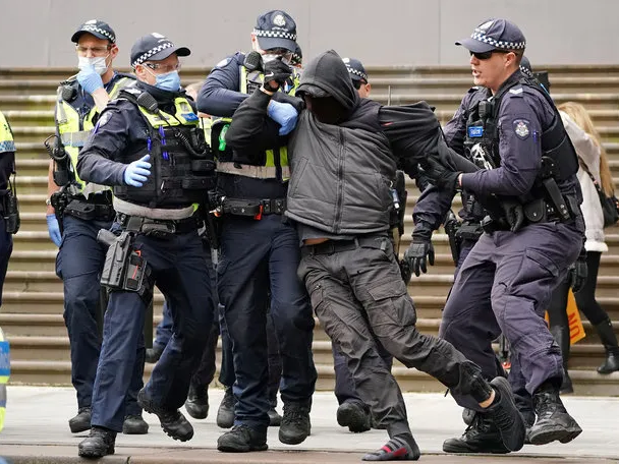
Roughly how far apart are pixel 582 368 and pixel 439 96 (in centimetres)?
698

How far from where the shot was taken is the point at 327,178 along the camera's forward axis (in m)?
13.7

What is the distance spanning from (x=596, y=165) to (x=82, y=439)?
6.49 meters

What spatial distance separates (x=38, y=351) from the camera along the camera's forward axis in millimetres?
23192

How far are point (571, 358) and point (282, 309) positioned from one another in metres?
8.35

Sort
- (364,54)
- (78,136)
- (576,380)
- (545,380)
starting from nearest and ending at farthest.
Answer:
(545,380) → (78,136) → (576,380) → (364,54)

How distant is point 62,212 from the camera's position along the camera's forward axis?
16.8 m

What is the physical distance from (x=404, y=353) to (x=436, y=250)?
1120 centimetres

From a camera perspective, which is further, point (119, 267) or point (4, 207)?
point (4, 207)

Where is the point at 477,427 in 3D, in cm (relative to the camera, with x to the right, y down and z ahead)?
(84, 98, 1435)

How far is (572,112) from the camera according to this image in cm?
2123

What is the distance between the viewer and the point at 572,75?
29495mm

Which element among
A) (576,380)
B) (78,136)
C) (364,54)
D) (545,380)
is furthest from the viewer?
(364,54)

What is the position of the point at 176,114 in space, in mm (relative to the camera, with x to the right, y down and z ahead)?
(-682, -603, 14720)

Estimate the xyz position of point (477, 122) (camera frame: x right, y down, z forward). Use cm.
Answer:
(87, -56, 1479)

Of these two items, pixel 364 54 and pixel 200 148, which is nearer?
pixel 200 148

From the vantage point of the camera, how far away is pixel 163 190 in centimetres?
1441

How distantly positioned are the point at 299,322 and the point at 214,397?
6926 millimetres

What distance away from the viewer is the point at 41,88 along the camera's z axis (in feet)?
100

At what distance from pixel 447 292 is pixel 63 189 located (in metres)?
7.24

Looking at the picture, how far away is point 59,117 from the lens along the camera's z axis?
55.4 feet

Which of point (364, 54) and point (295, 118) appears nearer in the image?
point (295, 118)

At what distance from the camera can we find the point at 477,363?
14647mm
